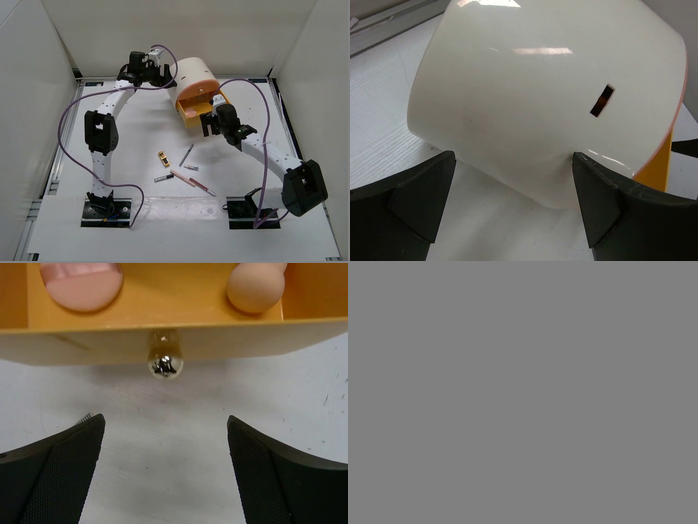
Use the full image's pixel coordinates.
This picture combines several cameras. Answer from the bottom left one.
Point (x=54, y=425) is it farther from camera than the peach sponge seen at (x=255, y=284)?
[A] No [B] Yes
[B]
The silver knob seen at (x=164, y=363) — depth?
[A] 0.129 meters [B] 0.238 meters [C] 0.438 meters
[A]
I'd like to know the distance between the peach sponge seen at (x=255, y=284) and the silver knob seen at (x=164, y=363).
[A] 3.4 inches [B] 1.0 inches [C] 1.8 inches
[A]
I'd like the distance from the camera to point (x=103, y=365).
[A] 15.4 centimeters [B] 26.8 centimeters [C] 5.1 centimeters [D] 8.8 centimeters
[B]
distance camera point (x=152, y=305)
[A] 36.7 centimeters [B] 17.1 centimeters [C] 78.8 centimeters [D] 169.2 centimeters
[B]
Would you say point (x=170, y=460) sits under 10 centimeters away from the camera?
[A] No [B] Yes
[A]
